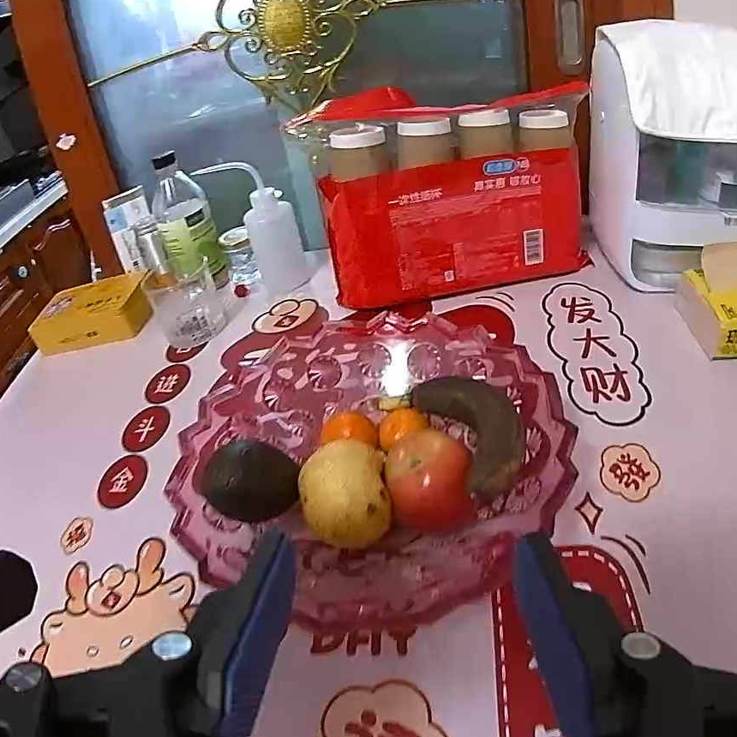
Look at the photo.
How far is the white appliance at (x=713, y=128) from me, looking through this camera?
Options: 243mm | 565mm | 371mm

371mm

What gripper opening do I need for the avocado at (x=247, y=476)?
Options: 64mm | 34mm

64mm

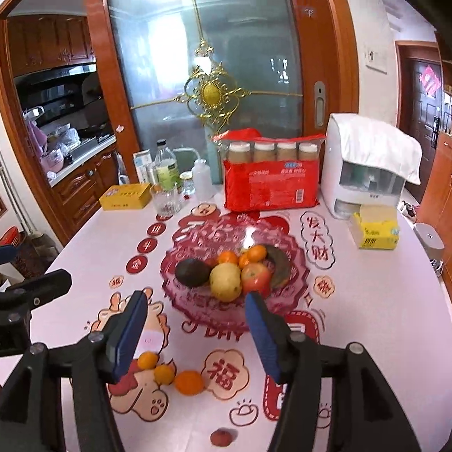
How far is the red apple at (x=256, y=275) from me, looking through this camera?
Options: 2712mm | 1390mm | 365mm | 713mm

365mm

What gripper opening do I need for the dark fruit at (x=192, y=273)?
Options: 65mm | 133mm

65mm

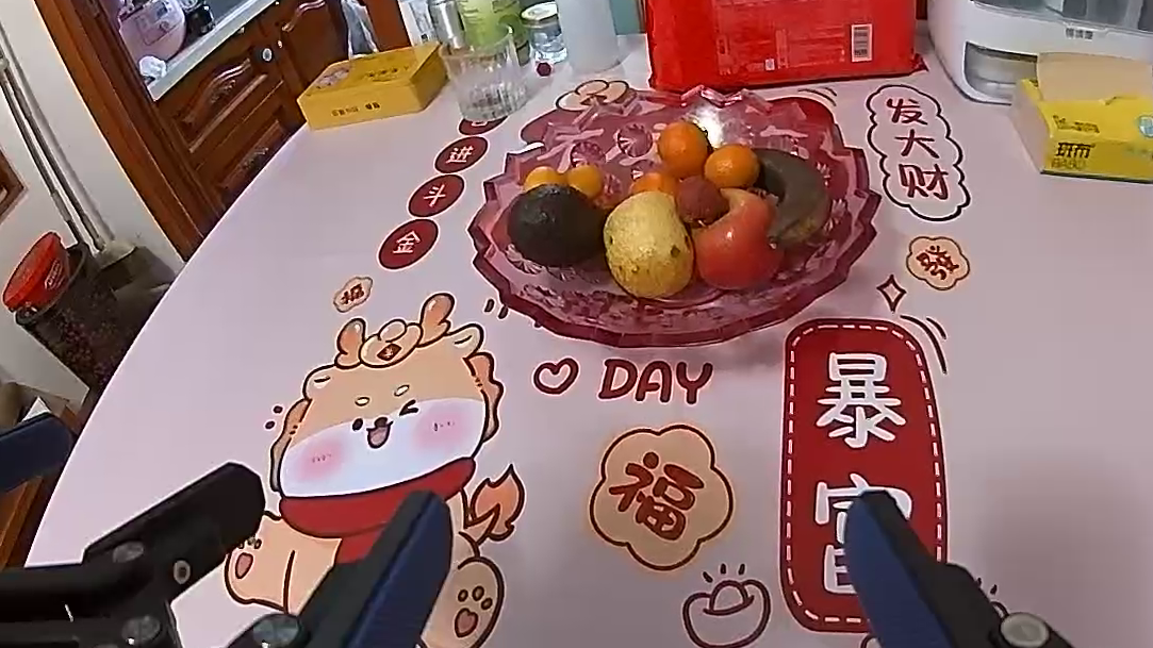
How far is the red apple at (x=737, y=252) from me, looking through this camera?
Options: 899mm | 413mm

413mm

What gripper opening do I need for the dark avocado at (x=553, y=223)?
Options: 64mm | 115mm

64mm

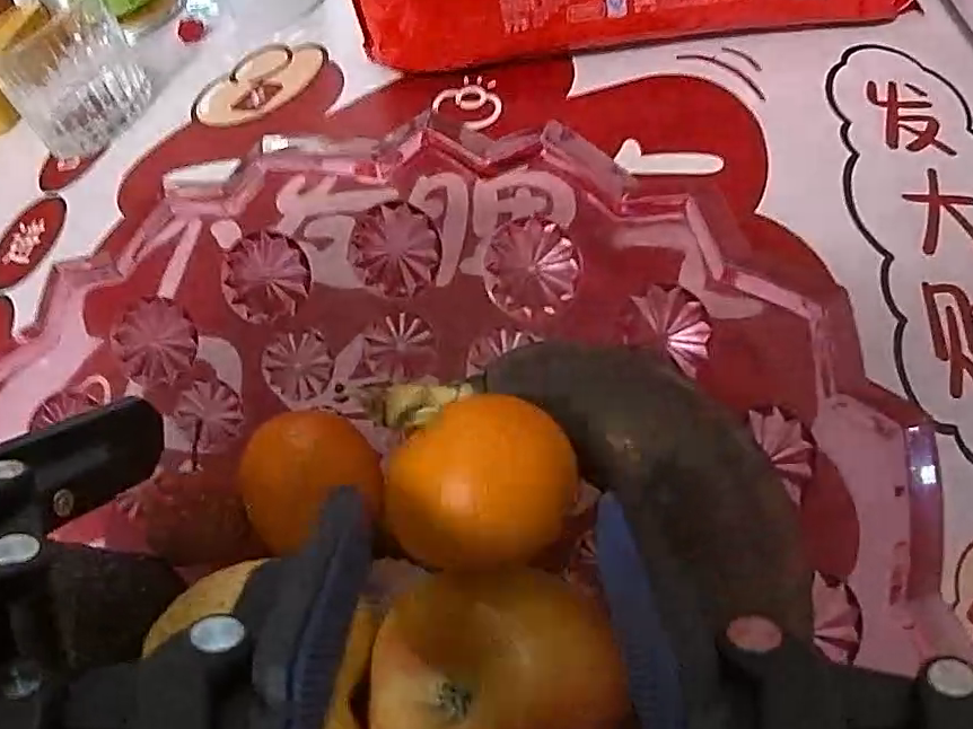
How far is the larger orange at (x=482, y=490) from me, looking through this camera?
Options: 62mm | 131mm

131mm

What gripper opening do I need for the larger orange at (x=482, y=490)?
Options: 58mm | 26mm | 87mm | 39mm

39mm

